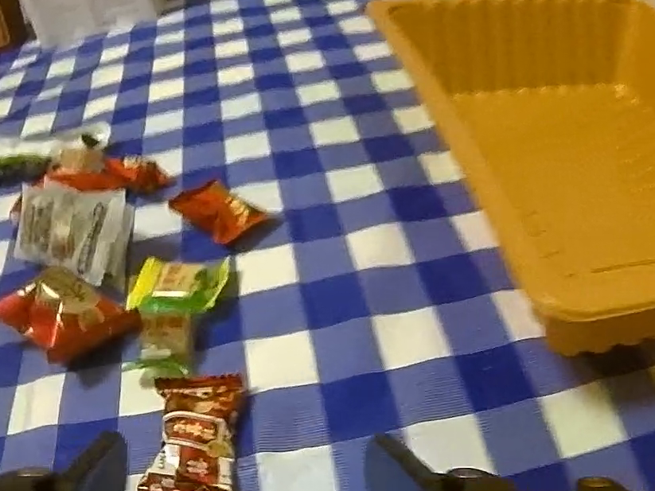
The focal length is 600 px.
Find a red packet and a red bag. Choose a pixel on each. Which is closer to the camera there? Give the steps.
Red packet: at (218, 209), depth ~ 29.6 cm
Red bag: at (63, 313), depth ~ 24.6 cm
Depths: 24.6 < 29.6
Closer to the camera: red bag
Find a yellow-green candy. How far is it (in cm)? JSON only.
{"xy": [177, 282], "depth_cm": 26.9}
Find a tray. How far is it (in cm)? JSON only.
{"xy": [637, 309], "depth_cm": 15.0}
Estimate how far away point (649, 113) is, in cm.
31.4
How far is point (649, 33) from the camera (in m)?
0.30
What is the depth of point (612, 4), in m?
0.31
